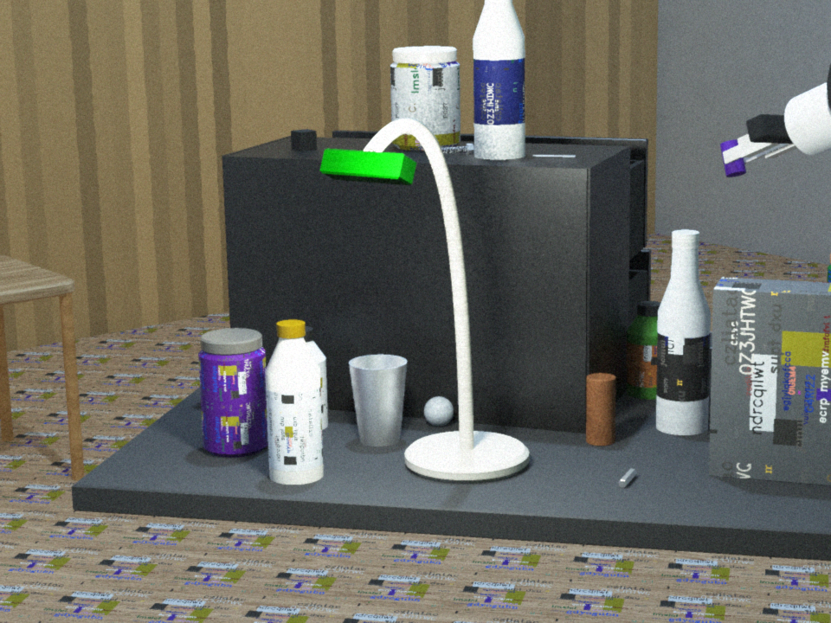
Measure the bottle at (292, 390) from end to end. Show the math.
Real size ≈ 17.5 cm
Opposite edges: (290, 320), (296, 483)
Size in pixels = √((296 − 290)² + (483 − 320)²) = 163 px
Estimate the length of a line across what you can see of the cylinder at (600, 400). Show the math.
Real size ≈ 8.1 cm
Opposite edges: (600, 373), (600, 445)
Size in pixels = 445 − 373 = 72 px
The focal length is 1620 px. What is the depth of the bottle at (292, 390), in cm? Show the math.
Depth = focal length × real size / size in pixels = 1620 × 17.5 / 163 = 173.9 cm
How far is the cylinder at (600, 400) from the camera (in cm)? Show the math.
Depth = focal length × real size / size in pixels = 1620 × 8.1 / 72 = 182.2 cm
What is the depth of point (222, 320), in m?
5.151
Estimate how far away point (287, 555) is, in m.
3.212
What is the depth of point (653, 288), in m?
5.478
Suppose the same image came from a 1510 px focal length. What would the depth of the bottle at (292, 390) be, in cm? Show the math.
Depth = focal length × real size / size in pixels = 1510 × 17.5 / 163 = 162.1 cm
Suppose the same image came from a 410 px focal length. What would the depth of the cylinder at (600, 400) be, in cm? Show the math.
Depth = focal length × real size / size in pixels = 410 × 8.1 / 72 = 46.1 cm
